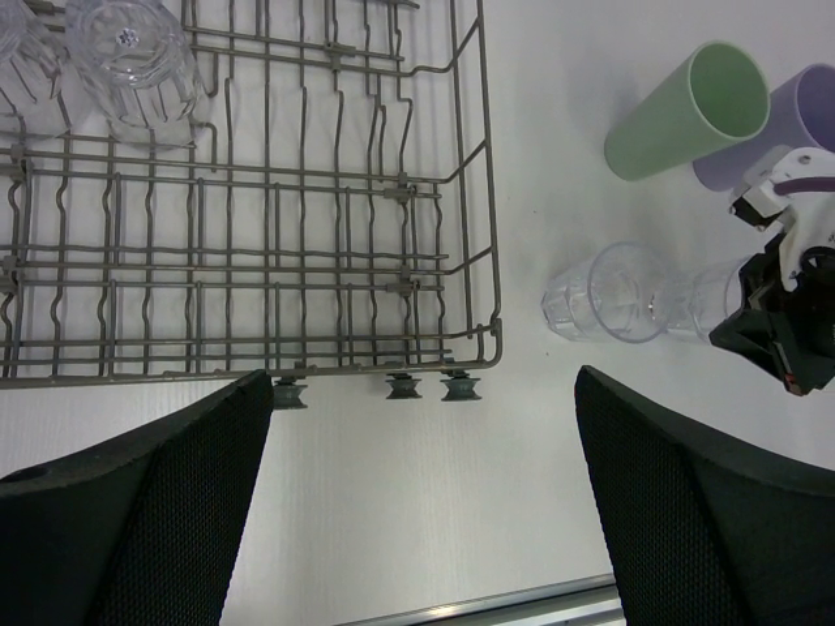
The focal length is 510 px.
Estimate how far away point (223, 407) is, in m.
0.11
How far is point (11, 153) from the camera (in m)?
0.37
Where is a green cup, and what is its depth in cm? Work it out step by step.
Pixel: (711, 104)
Opposite edges: (656, 87), (716, 151)
Size in the image = √((716 − 656)² + (151 − 87)²) = 88 px
Actual size ≈ 7.5 cm
Distance = focal length × actual size / size in the image = 510 × 7.5 / 88 = 43.5 cm
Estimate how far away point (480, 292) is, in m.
0.47
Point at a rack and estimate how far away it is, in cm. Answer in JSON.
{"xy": [315, 240], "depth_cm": 42.6}
